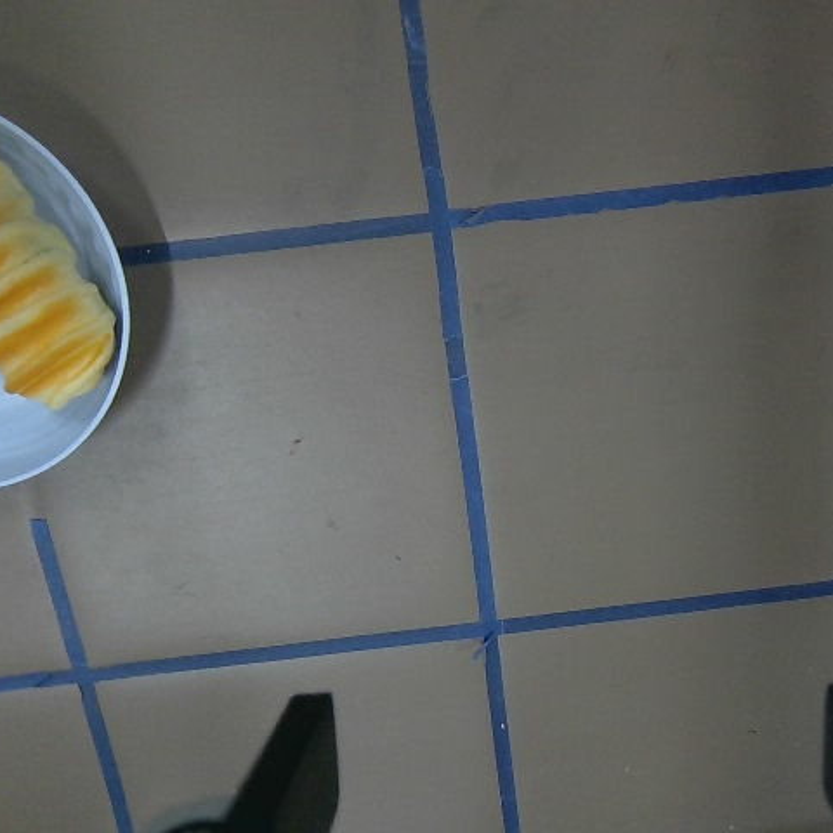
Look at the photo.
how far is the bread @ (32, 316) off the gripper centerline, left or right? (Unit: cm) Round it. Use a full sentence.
To line the gripper up with the bread @ (32, 316), it needs to move 24 cm to the left.
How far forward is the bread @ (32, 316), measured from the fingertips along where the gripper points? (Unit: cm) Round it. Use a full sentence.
For the fingertips to be even with the bread @ (32, 316), the arm must advance 23 cm.
